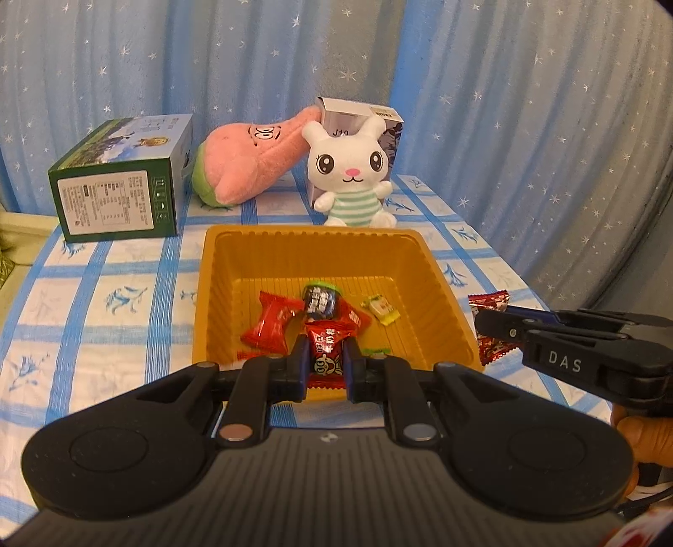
The z-distance from the camera to point 139,265 is 38 cm.
The z-distance from the camera to point 562,160 is 73 cm.
The z-distance from the camera to point 89,148 is 36 cm.
The z-distance from the camera to point 320,33 is 52 cm.
The z-distance from the camera to point 230,162 is 45 cm.
The z-distance from the camera to point 292,328 is 34 cm.
The straight-line distance between point 139,265 and point 433,62 is 73 cm.
The estimated depth of point 433,62 from the camera is 60 cm.
